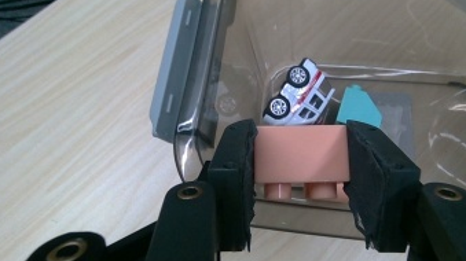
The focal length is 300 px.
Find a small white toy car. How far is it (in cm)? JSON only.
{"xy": [296, 107], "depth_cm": 22.0}
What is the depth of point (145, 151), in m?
0.261
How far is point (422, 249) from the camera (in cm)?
7.1
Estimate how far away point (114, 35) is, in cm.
30.3
